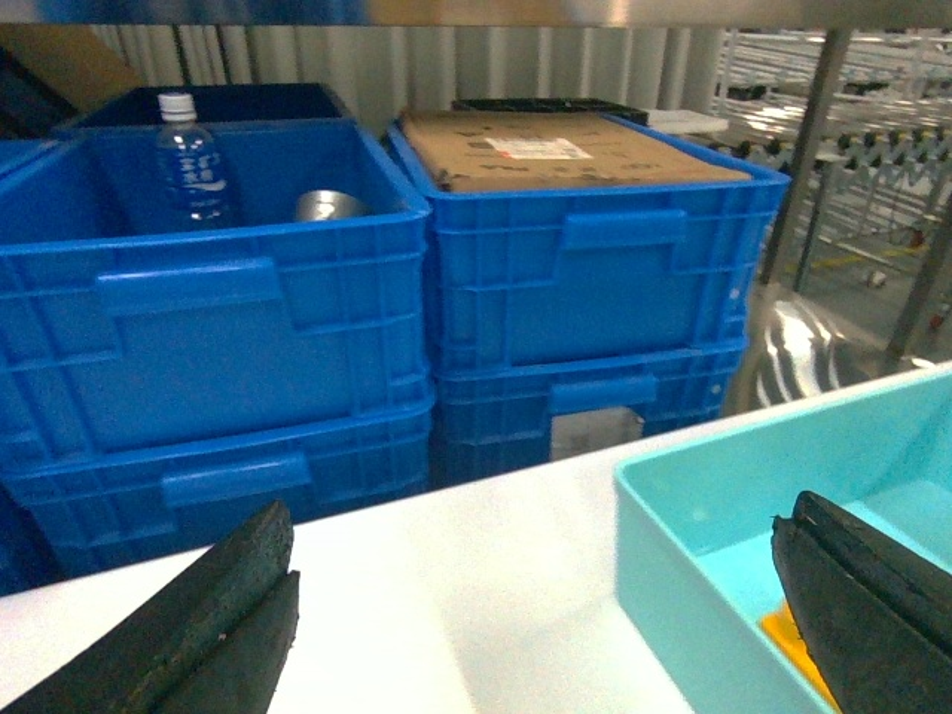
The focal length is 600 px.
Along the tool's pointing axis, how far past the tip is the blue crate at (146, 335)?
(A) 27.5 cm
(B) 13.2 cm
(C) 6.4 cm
A
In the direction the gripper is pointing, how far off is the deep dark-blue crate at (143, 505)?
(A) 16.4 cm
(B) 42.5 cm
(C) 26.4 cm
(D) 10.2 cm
C
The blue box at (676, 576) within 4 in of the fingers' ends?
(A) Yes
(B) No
B
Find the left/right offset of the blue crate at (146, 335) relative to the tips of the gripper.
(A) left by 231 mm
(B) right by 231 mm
A
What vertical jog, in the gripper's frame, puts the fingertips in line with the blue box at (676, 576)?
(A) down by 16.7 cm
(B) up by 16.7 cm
A
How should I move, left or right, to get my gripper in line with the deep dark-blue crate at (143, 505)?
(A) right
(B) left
B
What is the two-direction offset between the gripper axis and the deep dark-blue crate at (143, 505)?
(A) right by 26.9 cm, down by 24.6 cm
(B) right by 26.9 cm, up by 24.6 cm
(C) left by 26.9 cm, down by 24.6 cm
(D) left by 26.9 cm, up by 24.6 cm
C
